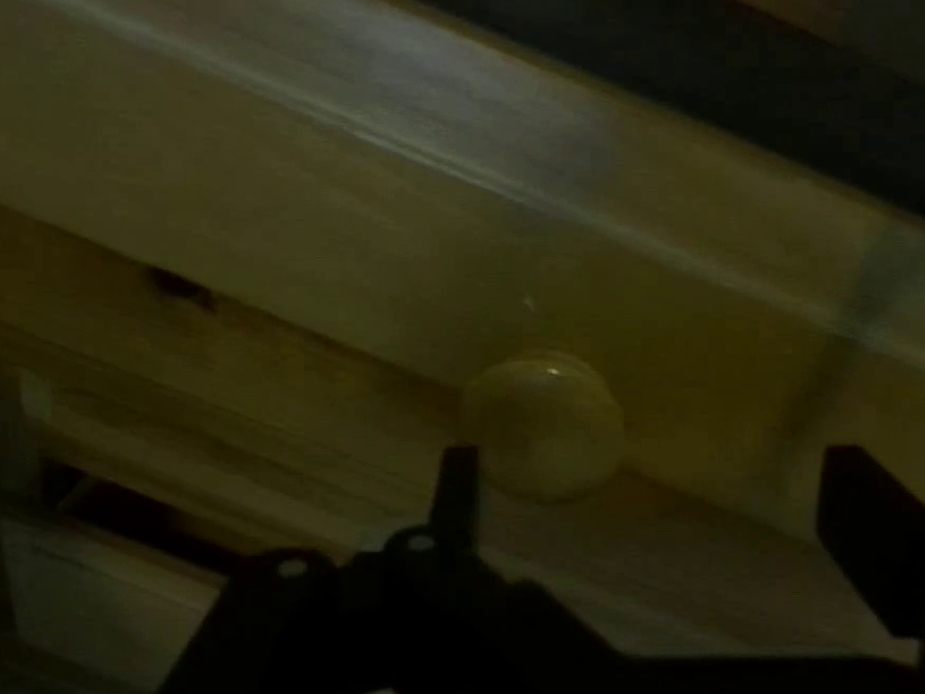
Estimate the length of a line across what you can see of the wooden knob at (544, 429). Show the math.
True size: about 4.3 cm
Edges: (503, 363), (585, 494)
Size in the image = sqrt((585 - 503)^2 + (494 - 363)^2) = 155 px
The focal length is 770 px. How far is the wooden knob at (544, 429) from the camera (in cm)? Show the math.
Distance = focal length * true size / size in the image = 770 * 4.3 / 155 = 21.4 cm
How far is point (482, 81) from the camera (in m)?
0.17
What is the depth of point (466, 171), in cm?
18.3
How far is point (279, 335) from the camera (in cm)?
22.6
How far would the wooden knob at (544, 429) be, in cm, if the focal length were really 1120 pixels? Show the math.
Distance = focal length * true size / size in the image = 1120 * 4.3 / 155 = 31.1 cm
